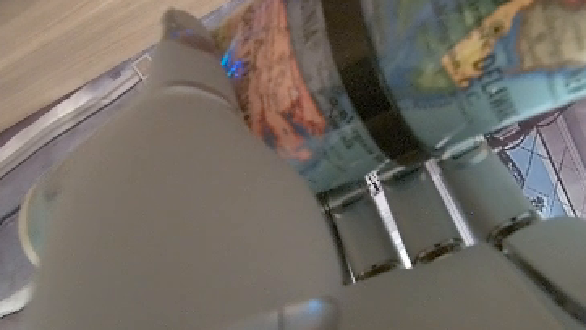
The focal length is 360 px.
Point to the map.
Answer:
[528,5]

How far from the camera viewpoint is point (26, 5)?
28.4 cm

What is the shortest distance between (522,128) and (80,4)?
20.37 inches

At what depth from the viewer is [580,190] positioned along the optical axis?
466 mm

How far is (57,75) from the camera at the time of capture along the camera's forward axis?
0.45 metres

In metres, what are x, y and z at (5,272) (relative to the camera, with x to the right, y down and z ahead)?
(-0.474, 0.166, 0.649)

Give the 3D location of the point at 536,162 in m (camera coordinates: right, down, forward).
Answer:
(0.342, -0.003, 0.471)

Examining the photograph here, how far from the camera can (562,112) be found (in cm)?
45.6

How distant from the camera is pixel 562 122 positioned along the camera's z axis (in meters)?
0.46

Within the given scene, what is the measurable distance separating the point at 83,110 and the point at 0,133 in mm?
120

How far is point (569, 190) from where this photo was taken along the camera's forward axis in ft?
1.54

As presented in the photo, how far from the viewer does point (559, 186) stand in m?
0.47

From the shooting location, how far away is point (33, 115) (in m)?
0.55
